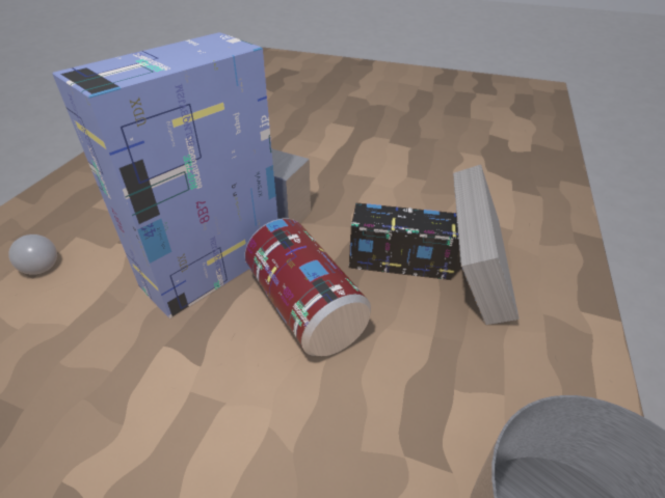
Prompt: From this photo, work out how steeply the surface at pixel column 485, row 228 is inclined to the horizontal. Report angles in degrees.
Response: 27°

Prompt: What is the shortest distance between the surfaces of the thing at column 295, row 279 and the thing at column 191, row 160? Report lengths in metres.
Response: 0.012m

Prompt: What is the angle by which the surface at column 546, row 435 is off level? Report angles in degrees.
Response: 88°

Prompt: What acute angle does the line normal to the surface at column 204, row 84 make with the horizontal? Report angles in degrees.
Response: 0°

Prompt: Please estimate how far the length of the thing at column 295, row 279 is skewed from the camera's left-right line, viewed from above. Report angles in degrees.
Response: 59°

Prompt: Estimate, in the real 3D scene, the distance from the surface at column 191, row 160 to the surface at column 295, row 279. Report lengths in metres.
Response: 0.123m

